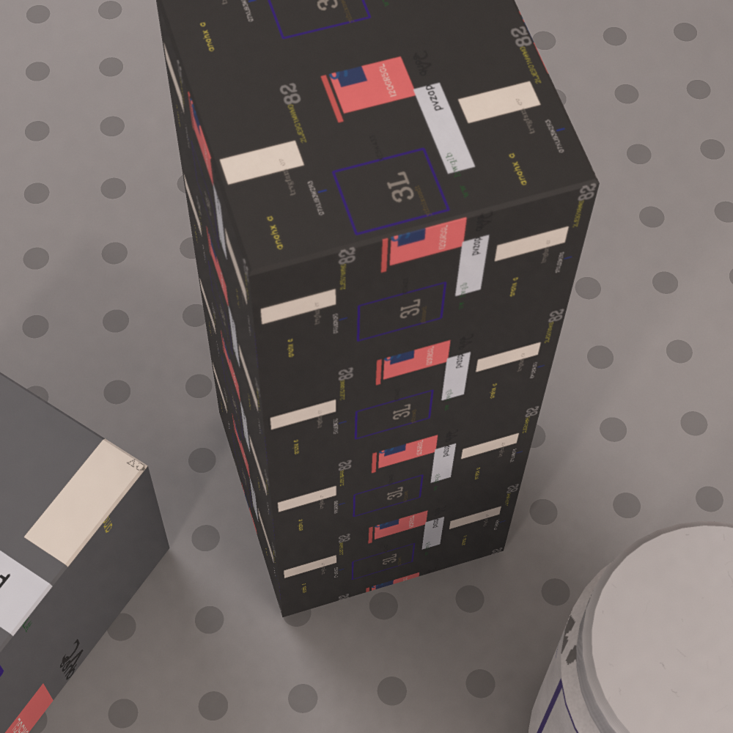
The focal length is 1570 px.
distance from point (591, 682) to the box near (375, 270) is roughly 5 inches
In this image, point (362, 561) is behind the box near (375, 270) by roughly 6 inches.
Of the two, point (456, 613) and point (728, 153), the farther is point (728, 153).
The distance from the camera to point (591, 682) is 15 inches.
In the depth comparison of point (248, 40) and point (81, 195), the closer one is point (248, 40).
